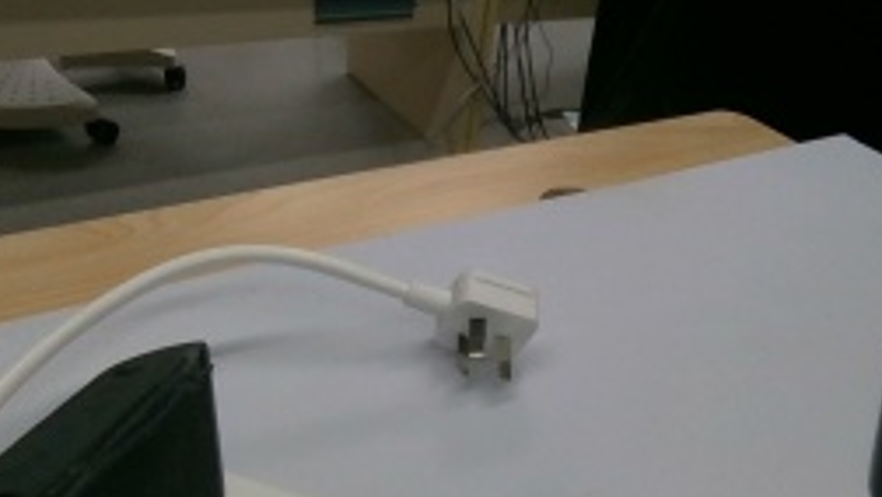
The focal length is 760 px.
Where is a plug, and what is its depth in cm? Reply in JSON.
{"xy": [484, 313], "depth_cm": 29.5}
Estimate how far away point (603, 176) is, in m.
0.51
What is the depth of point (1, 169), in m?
1.55
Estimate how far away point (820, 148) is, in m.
0.55
